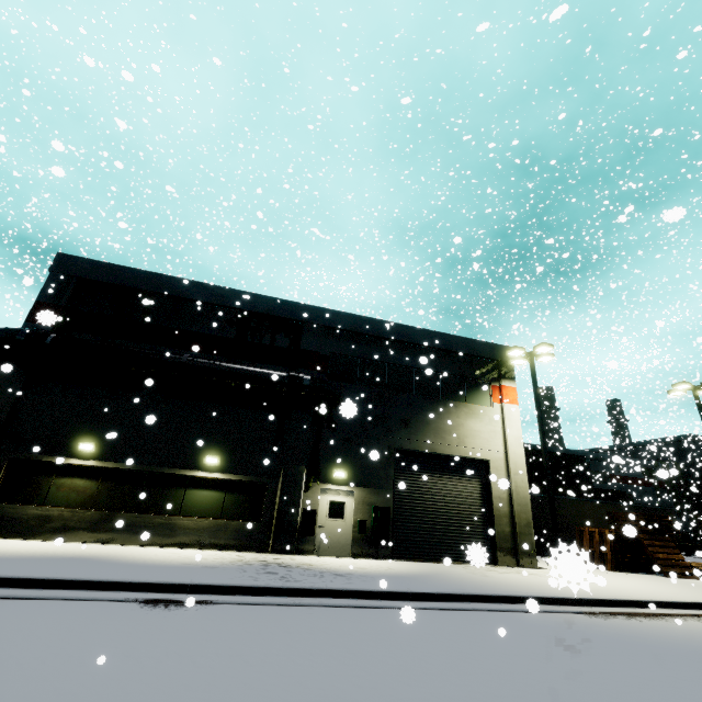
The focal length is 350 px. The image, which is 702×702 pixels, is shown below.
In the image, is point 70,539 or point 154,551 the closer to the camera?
point 154,551

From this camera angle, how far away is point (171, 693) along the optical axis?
375 centimetres

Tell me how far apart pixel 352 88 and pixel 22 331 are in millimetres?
14162

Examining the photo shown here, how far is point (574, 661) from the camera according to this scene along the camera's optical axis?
5.64 metres

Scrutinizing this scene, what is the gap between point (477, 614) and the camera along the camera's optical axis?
7973mm

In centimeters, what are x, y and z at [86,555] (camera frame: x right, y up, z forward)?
(-707, -546, 937)

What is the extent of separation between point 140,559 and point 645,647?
1154 cm

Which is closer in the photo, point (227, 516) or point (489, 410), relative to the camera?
point (227, 516)

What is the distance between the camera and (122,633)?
5.21m

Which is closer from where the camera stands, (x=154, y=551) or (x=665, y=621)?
(x=665, y=621)

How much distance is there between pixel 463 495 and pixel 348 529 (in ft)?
19.3

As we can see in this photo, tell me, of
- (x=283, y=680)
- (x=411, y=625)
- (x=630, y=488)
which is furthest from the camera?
(x=630, y=488)

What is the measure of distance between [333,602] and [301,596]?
0.77 meters

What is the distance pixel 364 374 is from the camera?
1748 centimetres

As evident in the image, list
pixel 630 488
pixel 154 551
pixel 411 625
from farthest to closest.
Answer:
pixel 630 488
pixel 154 551
pixel 411 625

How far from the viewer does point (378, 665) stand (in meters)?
4.87

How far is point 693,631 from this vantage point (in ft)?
26.9

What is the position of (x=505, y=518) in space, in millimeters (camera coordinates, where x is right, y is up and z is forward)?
(7231, -7848, 16469)

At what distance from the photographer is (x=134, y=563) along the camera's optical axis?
8.93m

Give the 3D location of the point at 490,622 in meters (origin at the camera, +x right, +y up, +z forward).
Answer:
(2.97, -5.76, 7.45)

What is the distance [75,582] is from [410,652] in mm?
6495

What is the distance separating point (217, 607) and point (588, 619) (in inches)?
338

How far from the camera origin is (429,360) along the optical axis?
18672 mm
